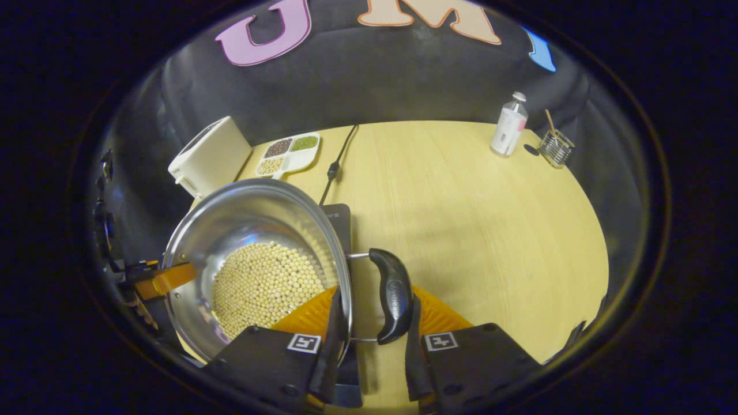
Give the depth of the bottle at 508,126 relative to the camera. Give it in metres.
0.272 m
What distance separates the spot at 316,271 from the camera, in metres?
0.190 m
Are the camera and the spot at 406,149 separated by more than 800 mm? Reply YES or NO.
NO
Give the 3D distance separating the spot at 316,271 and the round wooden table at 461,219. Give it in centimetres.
23.3 cm
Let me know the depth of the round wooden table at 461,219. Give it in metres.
0.275 m
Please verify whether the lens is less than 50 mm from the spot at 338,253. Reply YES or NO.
NO
